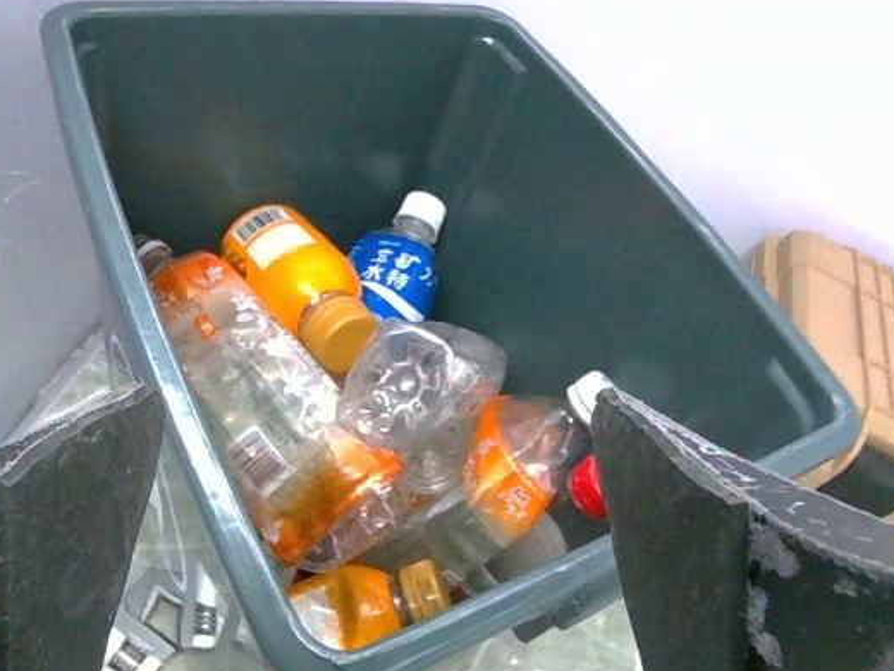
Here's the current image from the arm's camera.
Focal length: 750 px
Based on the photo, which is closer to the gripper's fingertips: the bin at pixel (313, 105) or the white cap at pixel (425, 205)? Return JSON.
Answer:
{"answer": "bin"}
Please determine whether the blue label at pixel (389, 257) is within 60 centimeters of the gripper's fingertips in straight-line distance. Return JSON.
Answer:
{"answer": true}
